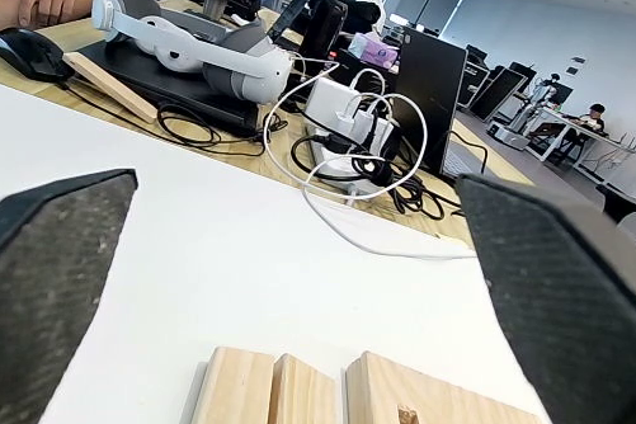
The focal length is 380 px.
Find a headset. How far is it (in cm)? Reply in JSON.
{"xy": [244, 66], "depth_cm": 53.9}
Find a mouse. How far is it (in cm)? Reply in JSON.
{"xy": [27, 50], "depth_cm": 47.0}
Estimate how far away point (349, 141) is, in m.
0.592
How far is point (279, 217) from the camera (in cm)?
41.6
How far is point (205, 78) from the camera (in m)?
0.578
